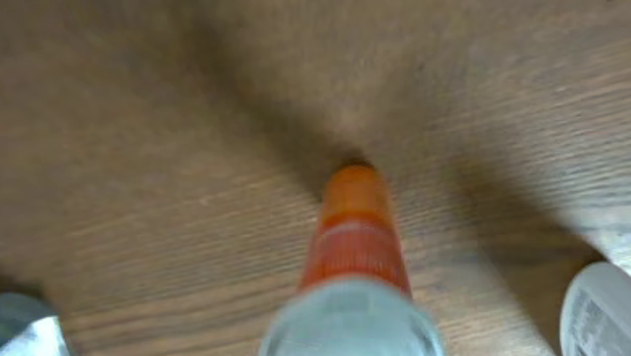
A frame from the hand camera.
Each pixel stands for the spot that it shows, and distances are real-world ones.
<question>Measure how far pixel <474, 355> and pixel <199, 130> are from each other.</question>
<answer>Approximately 0.158 meters.</answer>
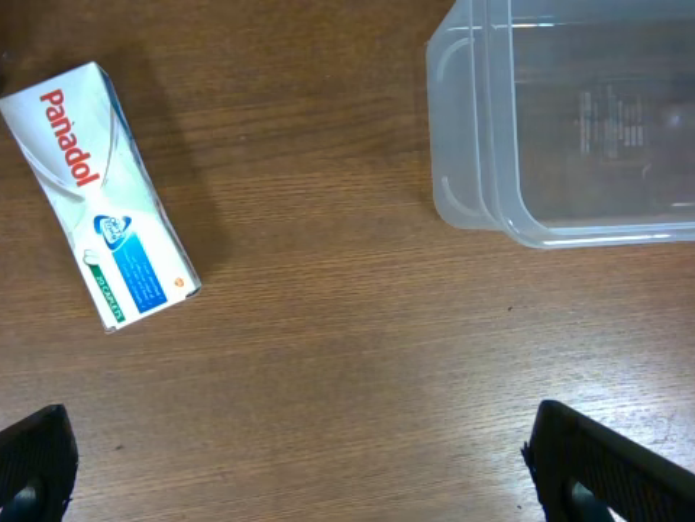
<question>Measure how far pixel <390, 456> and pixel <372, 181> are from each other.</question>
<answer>Approximately 0.159 meters.</answer>
